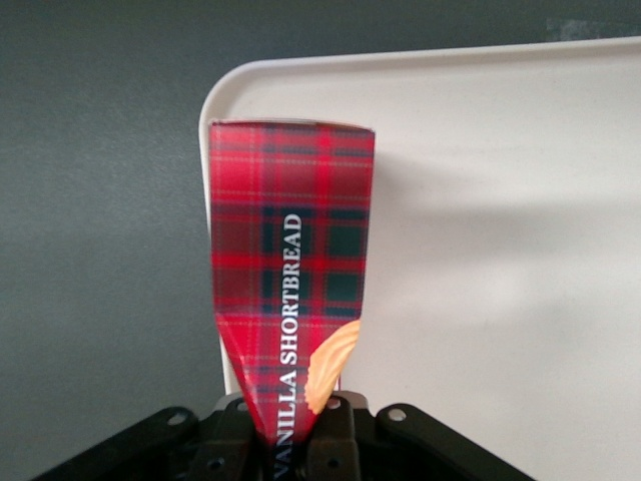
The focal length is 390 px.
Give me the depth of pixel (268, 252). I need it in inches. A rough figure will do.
4

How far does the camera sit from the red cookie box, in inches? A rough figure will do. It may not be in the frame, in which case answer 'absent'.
4

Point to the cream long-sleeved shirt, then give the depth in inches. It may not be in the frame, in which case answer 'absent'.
absent

